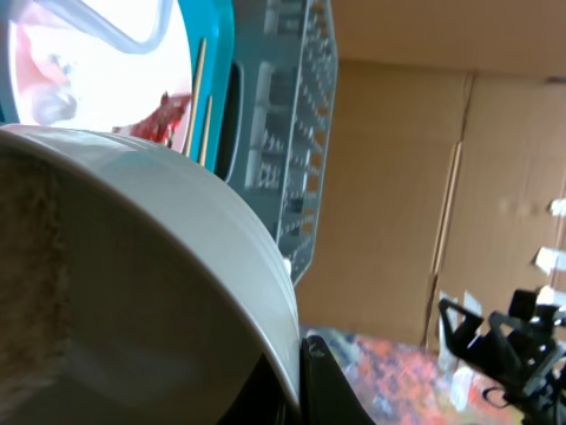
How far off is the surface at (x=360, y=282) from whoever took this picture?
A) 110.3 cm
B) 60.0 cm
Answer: A
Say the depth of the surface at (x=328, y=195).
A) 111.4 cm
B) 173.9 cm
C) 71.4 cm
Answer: A
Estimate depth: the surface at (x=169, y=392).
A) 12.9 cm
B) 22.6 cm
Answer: A
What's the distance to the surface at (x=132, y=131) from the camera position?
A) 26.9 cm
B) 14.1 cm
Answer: A
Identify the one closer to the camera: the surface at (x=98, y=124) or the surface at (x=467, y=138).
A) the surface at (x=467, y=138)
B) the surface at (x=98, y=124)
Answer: B
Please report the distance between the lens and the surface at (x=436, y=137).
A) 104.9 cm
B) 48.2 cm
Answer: A
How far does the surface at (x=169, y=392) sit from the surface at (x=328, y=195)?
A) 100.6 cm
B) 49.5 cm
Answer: A
